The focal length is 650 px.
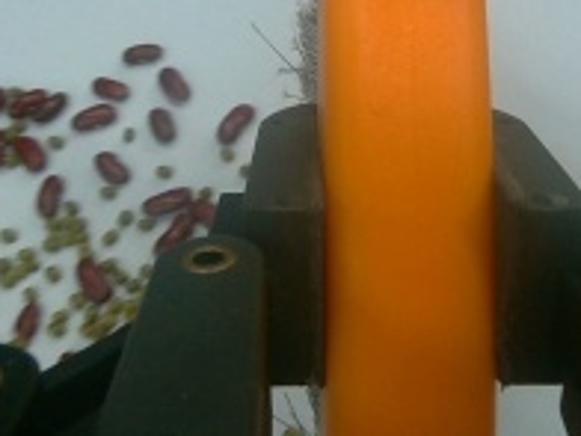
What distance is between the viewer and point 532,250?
2.79 inches

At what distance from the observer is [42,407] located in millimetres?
64

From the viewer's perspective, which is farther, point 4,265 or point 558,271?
point 4,265

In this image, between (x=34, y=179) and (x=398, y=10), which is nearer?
(x=398, y=10)

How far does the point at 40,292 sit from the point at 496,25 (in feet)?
0.640

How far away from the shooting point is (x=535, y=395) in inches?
7.38

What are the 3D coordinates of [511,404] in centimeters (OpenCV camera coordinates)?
(6.4, 5.4, 18.7)

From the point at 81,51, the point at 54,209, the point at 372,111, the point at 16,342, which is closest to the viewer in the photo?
the point at 372,111

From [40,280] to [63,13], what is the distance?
118mm

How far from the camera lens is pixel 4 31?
0.267m

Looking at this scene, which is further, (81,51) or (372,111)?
(81,51)

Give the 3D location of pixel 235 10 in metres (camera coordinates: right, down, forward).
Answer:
(-0.022, -0.086, 0.263)

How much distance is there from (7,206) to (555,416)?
190 mm

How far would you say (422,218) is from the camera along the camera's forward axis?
2.71 inches

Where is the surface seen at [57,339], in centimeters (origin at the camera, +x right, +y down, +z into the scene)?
(-7.1, 3.7, 20.6)

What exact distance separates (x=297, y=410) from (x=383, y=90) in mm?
144

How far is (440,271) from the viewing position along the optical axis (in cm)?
7.2

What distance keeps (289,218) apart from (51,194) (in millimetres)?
177

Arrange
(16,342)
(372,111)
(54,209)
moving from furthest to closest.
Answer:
(54,209)
(16,342)
(372,111)

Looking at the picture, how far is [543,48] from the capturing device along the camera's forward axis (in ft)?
0.798

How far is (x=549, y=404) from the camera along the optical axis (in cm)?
18.6

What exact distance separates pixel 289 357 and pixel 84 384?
22mm

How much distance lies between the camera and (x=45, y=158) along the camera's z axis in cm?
23.7
